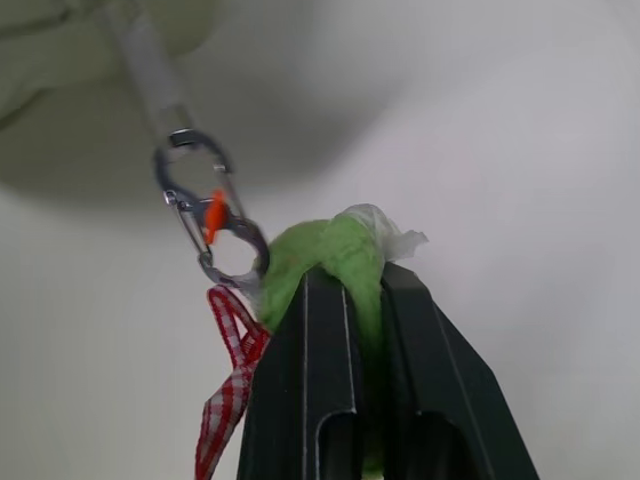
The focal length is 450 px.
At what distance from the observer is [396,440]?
0.064m

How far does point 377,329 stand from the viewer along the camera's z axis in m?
0.075

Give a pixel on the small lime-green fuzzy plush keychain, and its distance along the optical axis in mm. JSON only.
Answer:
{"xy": [335, 262], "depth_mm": 81}

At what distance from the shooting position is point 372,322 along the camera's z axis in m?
0.075

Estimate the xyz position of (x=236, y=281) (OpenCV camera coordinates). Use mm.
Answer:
(-19, 10, 103)

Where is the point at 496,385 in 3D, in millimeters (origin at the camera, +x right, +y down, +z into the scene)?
(25, 21, 65)

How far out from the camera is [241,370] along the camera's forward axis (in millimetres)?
95

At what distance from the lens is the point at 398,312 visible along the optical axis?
0.234ft

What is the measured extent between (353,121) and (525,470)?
15.2cm

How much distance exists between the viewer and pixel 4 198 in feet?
0.494

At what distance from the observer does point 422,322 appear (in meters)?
0.070

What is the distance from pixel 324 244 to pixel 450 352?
0.030 meters

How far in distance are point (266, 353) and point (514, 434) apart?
0.035 meters

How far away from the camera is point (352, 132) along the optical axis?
0.186m

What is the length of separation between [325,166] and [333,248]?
10.1 centimetres
